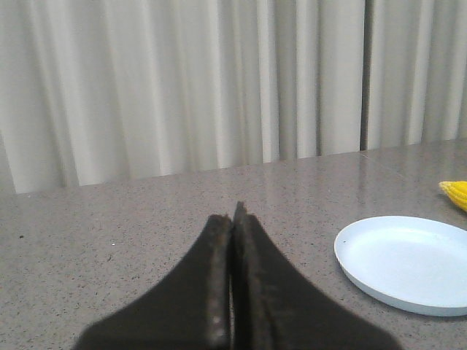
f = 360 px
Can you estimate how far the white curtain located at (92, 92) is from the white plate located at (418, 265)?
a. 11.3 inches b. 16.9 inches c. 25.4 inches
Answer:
c.
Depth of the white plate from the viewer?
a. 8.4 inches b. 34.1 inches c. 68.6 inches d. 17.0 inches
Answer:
d.
